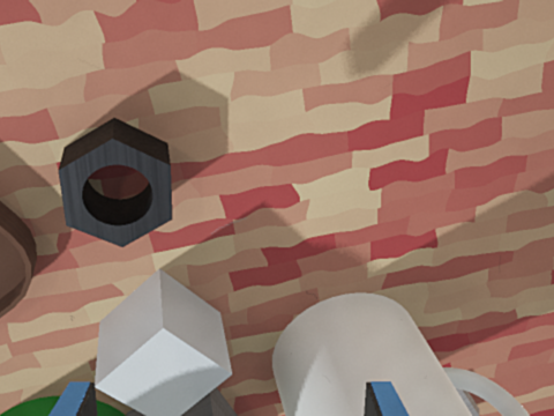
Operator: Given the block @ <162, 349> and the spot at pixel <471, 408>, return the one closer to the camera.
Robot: The block @ <162, 349>, it seems.
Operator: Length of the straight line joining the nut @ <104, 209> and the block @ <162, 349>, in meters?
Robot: Somewhere around 0.058 meters.
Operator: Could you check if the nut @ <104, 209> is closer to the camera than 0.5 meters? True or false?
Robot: true
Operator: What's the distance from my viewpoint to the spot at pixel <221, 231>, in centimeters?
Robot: About 24.4 centimeters from the camera.
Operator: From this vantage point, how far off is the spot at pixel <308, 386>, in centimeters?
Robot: Roughly 24.6 centimeters.
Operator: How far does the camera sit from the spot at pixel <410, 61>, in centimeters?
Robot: It's roughly 22.4 centimeters from the lens.
